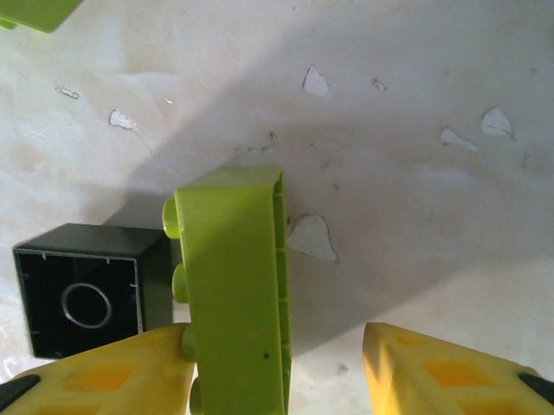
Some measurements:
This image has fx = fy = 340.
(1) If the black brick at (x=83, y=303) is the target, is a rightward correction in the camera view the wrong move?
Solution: Yes
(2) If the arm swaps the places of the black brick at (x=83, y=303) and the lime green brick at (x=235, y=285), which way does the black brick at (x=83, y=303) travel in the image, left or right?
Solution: Right
